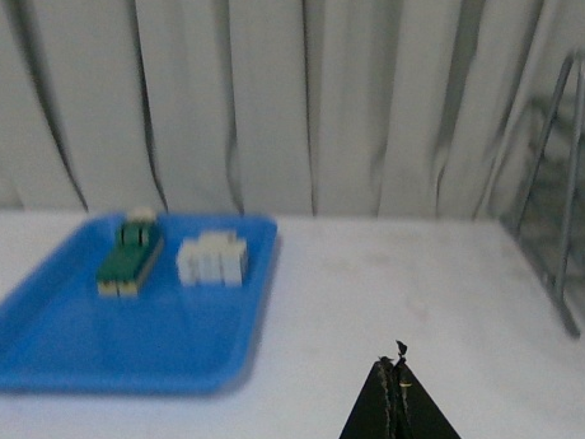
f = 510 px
1. What's the as-the-crow-flies distance from the point at (181, 31) to the point at (42, 108), in mm? Leave out the unit.
225
2. Estimate how far the point at (319, 37) lies from the point at (14, 94) in the physical scene. Answer in mm. Leave out the unit.
400
3. Range to the point at (319, 37), in mm? Leave out the unit.
623
